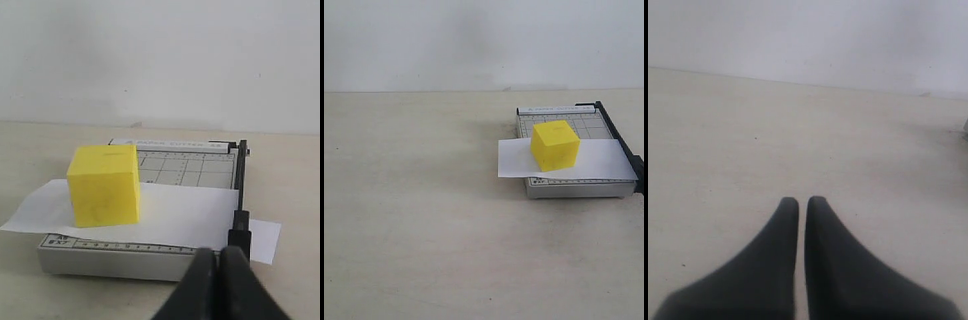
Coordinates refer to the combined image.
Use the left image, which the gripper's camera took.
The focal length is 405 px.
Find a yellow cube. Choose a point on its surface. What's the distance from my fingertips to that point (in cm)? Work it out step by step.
Where the fingertips would meet: at (217, 275), depth: about 12.0 cm
Yellow cube: at (105, 185), depth: about 38.3 cm
Ahead = object depth - fingertip depth = 38.3 - 12.0 = 26.3 cm
Right of the fingertips: about -10.7 cm
Down from the fingertips: about -1.5 cm
Total distance = sqrt(ahead^2 + right^2 + down^2) = sqrt(26.3^2 + (-10.7)^2 + (-1.5)^2) = 28.4 cm
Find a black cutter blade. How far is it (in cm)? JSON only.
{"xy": [239, 180], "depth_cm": 46.6}
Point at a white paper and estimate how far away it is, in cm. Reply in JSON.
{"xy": [181, 213], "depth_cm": 42.0}
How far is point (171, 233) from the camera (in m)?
0.393
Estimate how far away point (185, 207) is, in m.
0.430
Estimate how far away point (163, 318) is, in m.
0.079
